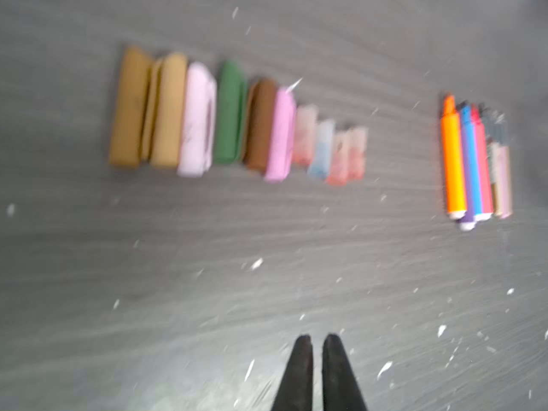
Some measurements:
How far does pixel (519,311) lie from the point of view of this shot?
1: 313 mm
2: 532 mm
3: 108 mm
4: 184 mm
1
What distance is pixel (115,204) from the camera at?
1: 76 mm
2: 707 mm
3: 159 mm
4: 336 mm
3
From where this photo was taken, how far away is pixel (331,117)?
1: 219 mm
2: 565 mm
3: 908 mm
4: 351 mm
1
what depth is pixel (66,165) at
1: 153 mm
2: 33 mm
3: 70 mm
1
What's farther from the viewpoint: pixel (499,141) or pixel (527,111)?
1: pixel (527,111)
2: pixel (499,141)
1
